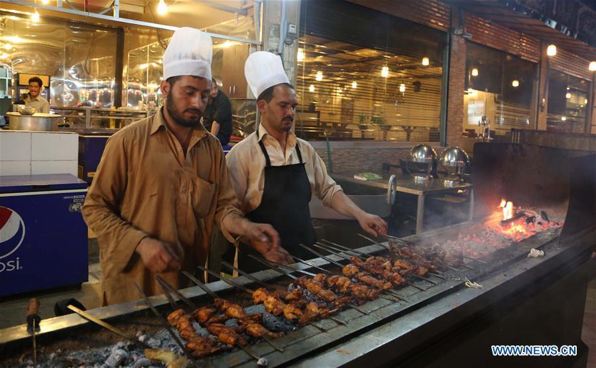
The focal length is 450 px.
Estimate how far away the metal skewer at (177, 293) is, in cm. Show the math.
Edges: (155, 276), (195, 309)
Actual span ≈ 26.3 cm
Span in the image = √((195 − 155)² + (309 − 276)²) = 52 px
Distance from the camera = focal length × actual span ÷ span in the image = 450 × 26.3 ÷ 52 = 227.6 cm
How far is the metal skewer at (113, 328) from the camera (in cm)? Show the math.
Edges: (66, 305), (148, 348)
Actual span ≈ 38.4 cm
Span in the image = √((148 − 66)² + (348 − 305)²) = 93 px
Distance from the camera = focal length × actual span ÷ span in the image = 450 × 38.4 ÷ 93 = 185.8 cm
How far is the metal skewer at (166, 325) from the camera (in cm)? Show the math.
Edges: (136, 283), (166, 367)
Actual span ≈ 38.4 cm
Span in the image = √((166 − 136)² + (367 − 283)²) = 89 px
Distance from the camera = focal length × actual span ÷ span in the image = 450 × 38.4 ÷ 89 = 194.2 cm
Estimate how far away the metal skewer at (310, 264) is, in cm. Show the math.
Edges: (292, 256), (333, 275)
Actual span ≈ 29.7 cm
Span in the image = √((333 − 292)² + (275 − 256)²) = 45 px
Distance from the camera = focal length × actual span ÷ span in the image = 450 × 29.7 ÷ 45 = 297.0 cm
